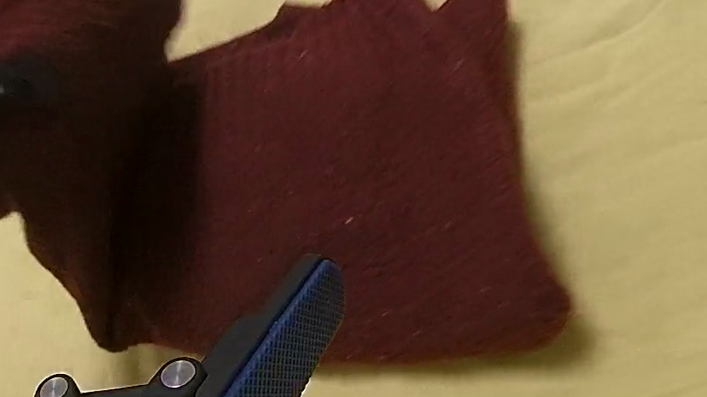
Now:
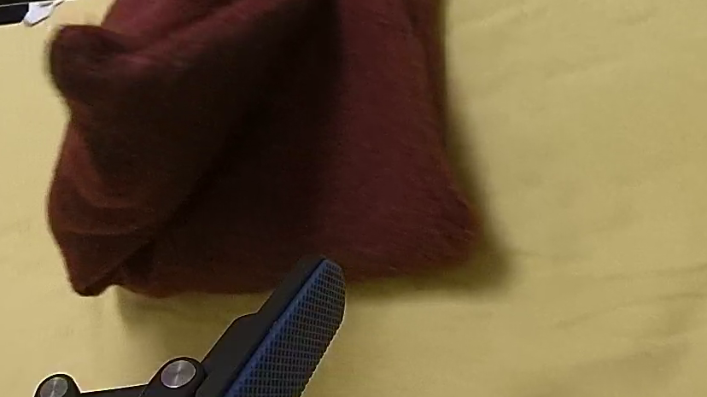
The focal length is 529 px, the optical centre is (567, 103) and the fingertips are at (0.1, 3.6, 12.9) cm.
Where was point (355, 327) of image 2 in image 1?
out of view
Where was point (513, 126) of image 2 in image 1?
[597, 206]
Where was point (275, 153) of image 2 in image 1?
[348, 226]
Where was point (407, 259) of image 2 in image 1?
[496, 341]
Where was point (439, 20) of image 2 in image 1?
[515, 94]
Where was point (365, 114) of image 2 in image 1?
[444, 190]
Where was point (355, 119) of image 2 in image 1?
[434, 195]
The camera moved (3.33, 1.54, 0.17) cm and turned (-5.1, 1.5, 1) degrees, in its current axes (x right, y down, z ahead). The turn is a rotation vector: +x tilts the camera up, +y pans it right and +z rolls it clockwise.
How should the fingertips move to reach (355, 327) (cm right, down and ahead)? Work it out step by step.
In image 1: out of view, so can't triangulate
Depth ≈ 21.4 cm
Right of the camera ≈ -9.8 cm
Down from the camera ≈ 10.3 cm
Offset = (right, down, depth) - fingertips = (-9.8, 10.3, 21.4) - (0.1, 3.6, 12.9) = (-9.9, 6.7, 8.5) cm
Between the fingers? no
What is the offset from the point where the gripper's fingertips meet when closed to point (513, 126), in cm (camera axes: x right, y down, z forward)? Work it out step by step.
In image 1: (597, 206)
Lens distortion: small
Corrected for the turn = (597, 206) rotated by (5.1, -1.5, -1) degrees = (584, 157)
Disparity in x = 584 - 513 = 71 px
Pixels from centre = 584 - 567 = 17 px
Depth = (focal length · move right - pixels from centre · move ahead) / disparity = (529 · 3.33 - 17 · 0.17) / 71 = (1761.57 - 2.89) / 71 = 1758.68 / 71 = 24.8 cm
Right of the camera = (x - centre x) · depth / focal length = (513 - 567) · 24.8 / 529 = -2.5 cm
Down from the camera = (y - centre y) · depth / focal length = (126 - 103) · 24.8 / 529 = 1.1 cm
Offset = (right, down, depth) - fingertips = (-2.5, 1.1, 24.8) - (0.1, 3.6, 12.9) = (-2.6, -2.5, 11.9) cm
Between the fingers? no
